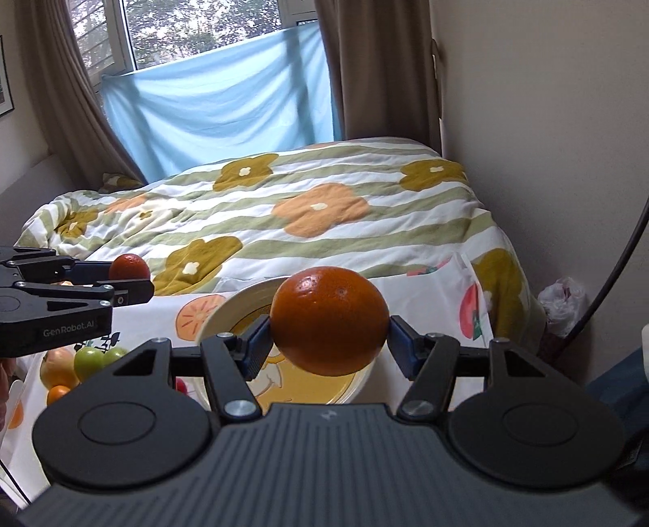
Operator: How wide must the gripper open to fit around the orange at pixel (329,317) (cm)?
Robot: 5.2 cm
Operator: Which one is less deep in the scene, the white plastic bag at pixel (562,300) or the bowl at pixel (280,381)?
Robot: the bowl
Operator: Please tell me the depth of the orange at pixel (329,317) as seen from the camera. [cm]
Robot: 12.0 cm
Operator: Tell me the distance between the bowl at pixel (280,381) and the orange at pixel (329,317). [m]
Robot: 0.216 m
